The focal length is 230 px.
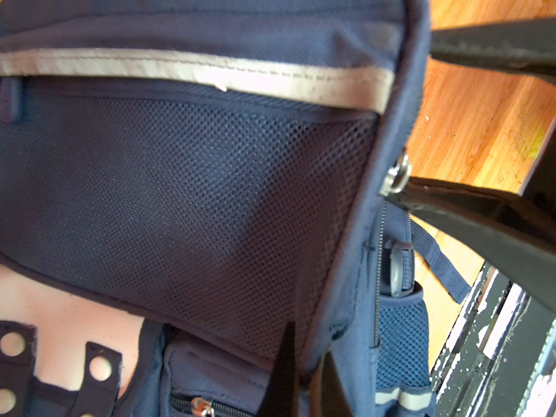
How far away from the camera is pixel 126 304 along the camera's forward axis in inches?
5.09

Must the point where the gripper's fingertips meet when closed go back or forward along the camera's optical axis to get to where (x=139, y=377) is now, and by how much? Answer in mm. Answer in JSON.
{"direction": "forward", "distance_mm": 56}

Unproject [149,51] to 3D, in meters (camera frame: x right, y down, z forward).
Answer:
(-0.045, -0.053, 0.087)

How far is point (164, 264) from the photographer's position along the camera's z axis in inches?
4.54

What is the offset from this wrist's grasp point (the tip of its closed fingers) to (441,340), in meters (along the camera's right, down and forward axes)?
(0.178, 0.092, 0.157)

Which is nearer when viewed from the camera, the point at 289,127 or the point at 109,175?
the point at 289,127

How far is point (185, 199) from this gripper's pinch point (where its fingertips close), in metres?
0.070

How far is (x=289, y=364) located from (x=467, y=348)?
0.305 meters

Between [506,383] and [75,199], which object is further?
[506,383]

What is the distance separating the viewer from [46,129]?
12.8cm

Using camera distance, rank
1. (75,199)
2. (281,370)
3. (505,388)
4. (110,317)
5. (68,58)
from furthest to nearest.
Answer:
(505,388), (110,317), (75,199), (68,58), (281,370)

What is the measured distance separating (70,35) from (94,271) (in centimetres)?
10.2

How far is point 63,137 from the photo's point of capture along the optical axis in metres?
0.123

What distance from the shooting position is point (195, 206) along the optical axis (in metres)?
0.099

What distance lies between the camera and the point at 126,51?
0.299 feet

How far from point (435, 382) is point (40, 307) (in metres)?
0.360

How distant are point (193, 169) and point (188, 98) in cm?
2.4

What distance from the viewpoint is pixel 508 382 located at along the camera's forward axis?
25.5cm

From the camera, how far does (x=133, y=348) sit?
0.151m

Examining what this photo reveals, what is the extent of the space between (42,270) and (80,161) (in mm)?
68

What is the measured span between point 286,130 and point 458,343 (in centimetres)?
32.3

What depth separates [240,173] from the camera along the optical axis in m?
0.087

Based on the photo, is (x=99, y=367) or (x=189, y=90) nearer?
(x=189, y=90)

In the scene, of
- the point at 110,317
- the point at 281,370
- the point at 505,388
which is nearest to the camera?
the point at 281,370

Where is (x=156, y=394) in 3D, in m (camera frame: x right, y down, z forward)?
(-0.074, 0.107, 0.157)

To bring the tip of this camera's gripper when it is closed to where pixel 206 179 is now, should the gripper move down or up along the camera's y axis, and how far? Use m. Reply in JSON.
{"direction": "up", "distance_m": 0.059}

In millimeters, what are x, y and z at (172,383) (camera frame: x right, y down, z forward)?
(-64, 101, 155)
